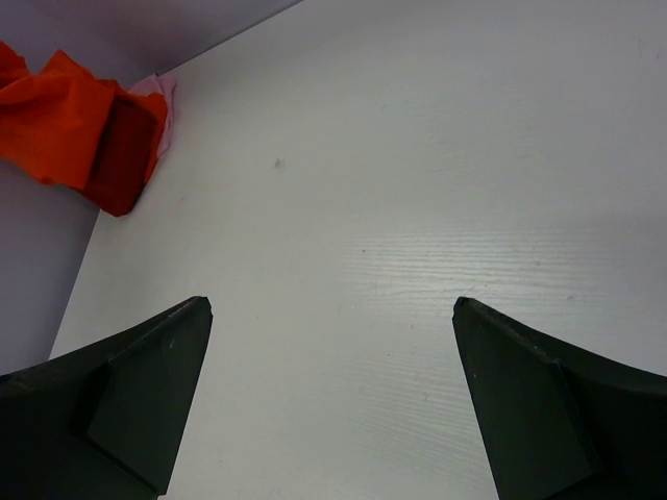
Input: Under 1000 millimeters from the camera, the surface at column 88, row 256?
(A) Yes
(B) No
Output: A
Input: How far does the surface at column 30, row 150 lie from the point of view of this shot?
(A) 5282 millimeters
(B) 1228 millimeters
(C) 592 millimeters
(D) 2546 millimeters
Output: C
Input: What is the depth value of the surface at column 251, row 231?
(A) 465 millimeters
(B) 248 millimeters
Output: A
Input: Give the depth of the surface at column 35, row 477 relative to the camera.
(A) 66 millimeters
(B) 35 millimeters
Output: A
